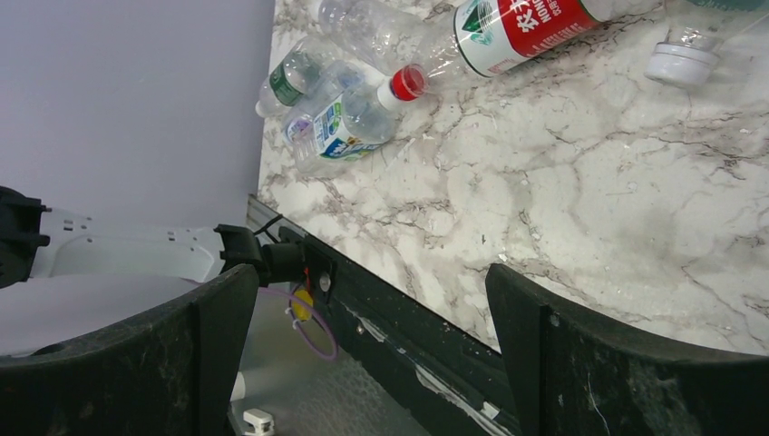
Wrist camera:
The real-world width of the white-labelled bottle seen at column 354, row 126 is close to 7.2 centimeters.
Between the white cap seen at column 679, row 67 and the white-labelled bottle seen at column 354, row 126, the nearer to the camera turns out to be the white cap.
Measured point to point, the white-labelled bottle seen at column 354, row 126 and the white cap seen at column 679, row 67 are 29.6 centimeters apart.
